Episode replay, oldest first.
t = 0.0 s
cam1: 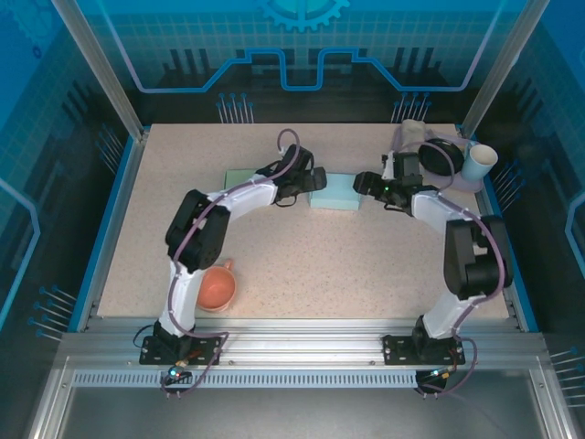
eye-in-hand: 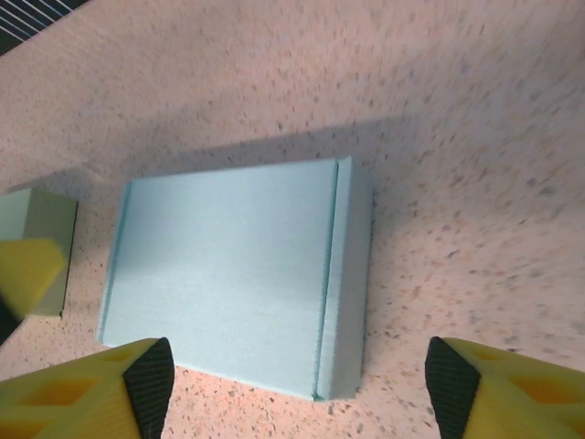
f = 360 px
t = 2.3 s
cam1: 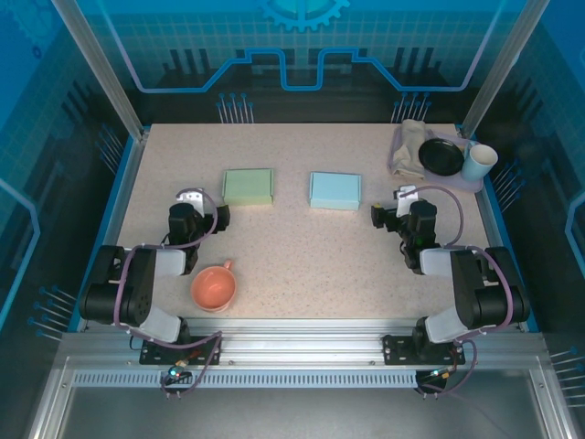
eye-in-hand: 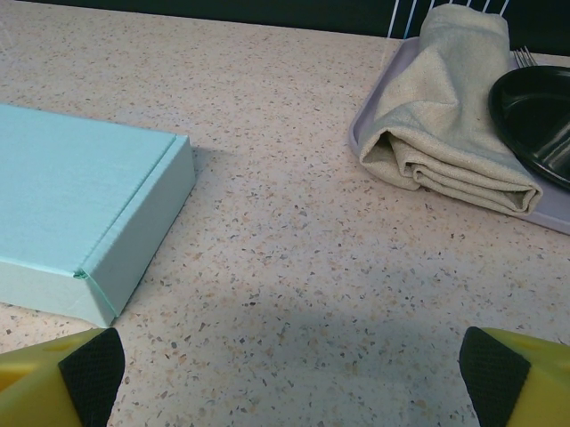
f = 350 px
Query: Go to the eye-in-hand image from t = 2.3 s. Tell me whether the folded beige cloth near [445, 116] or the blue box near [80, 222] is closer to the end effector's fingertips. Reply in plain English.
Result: The nearer one: the blue box.
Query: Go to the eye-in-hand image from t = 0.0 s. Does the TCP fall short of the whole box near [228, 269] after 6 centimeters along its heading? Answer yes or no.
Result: yes
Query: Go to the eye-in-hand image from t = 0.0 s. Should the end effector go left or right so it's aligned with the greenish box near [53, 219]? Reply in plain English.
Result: Going by the photo, left.
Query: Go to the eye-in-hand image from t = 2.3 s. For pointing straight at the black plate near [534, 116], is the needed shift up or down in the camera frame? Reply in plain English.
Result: That's a move up.
